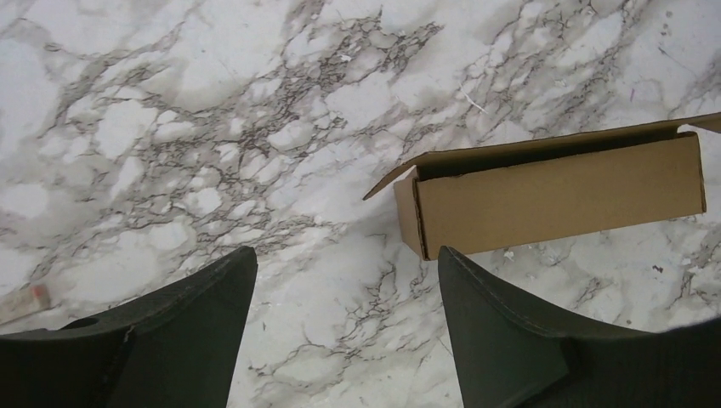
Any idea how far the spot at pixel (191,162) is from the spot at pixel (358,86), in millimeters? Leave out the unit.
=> 158
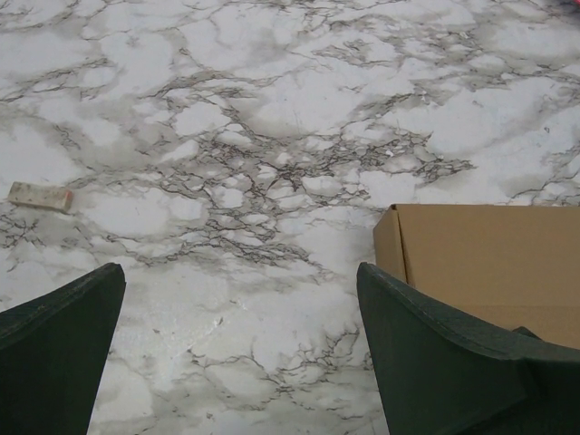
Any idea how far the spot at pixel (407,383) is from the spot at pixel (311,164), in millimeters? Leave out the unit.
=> 315
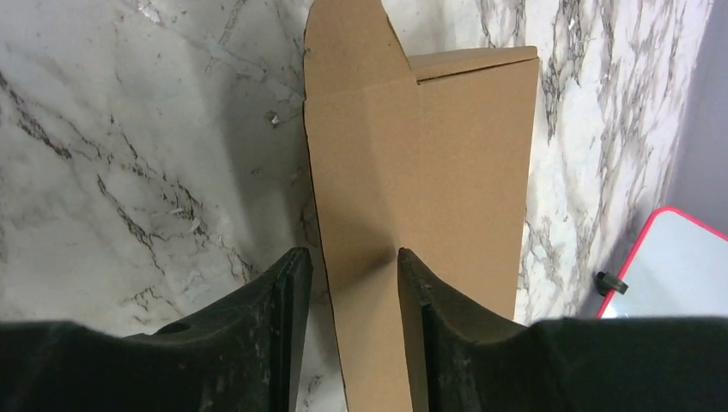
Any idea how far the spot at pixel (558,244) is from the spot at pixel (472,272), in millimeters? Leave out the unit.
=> 232
